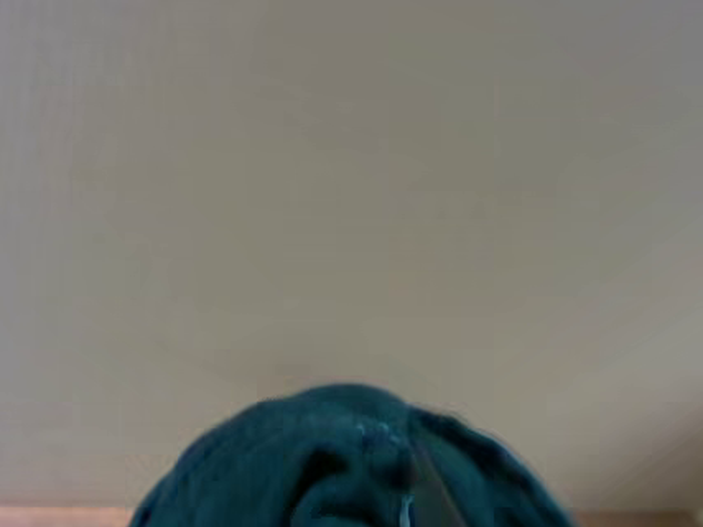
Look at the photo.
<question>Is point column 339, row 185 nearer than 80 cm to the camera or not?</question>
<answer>yes</answer>
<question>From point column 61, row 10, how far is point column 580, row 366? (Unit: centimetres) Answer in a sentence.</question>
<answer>Measured point to point, point column 61, row 10 and point column 580, row 366 are 51.2 cm apart.</answer>
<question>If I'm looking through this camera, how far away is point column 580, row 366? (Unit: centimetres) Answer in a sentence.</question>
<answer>From the lens, point column 580, row 366 is about 53.1 cm away.</answer>
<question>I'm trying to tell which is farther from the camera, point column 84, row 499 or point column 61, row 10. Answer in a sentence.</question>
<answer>Of point column 84, row 499 and point column 61, row 10, the one farther from the camera is point column 84, row 499.</answer>
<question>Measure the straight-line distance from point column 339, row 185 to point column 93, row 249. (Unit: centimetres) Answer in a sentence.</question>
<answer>The direct distance between point column 339, row 185 and point column 93, row 249 works out to 16.7 cm.</answer>
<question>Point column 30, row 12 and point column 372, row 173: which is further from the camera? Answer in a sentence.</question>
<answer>Between point column 30, row 12 and point column 372, row 173, the more distant from the lens is point column 372, row 173.</answer>
